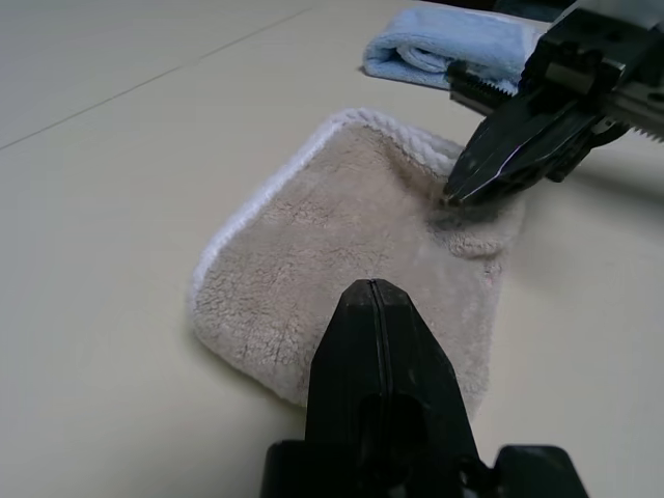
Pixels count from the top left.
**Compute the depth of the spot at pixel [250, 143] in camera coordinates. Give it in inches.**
13.2 inches

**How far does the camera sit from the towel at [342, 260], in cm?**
19.2 centimetres

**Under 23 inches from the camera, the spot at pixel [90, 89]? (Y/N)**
Y

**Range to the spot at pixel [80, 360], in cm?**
19.5 centimetres

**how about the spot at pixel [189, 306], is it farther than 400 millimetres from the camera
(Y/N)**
N

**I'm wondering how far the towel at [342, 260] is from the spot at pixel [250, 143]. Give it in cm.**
18.6 centimetres

